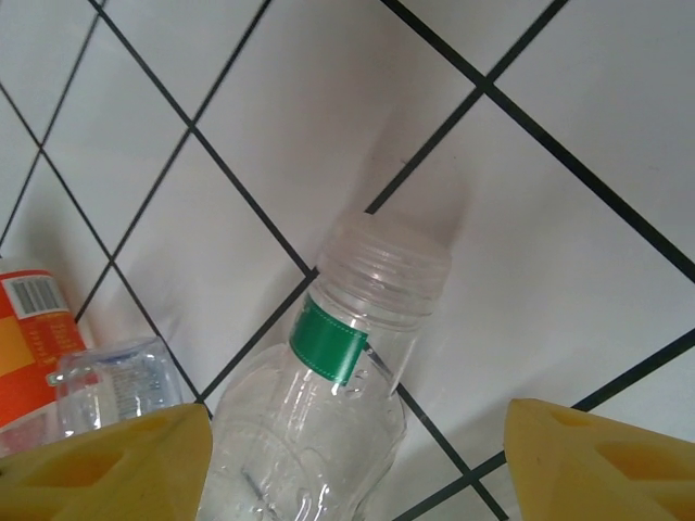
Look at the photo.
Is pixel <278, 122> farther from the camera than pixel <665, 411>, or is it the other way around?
Pixel <278, 122>.

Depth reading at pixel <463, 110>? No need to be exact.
~15 cm.

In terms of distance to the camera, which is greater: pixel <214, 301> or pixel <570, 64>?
Pixel <214, 301>.

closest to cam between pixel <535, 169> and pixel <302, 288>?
Pixel <535, 169>.

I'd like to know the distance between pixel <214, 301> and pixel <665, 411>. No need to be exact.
~19 cm.

